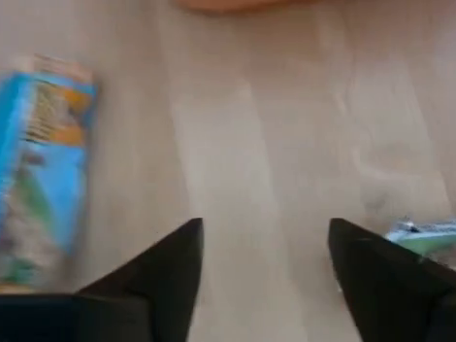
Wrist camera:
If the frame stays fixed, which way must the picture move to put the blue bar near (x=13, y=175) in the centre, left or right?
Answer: right
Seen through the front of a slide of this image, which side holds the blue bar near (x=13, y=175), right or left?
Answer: left
